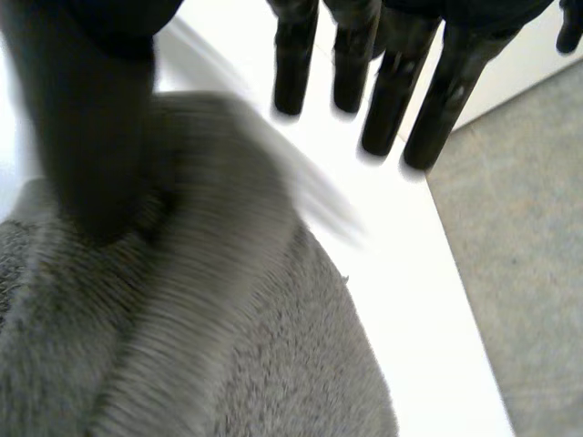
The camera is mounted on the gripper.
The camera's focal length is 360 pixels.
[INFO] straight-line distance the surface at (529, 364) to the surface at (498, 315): 0.088 metres
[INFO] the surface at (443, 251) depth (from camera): 0.699 metres
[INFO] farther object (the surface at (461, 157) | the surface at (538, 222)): the surface at (461, 157)
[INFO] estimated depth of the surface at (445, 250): 0.712 metres
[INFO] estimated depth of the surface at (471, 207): 0.756 metres
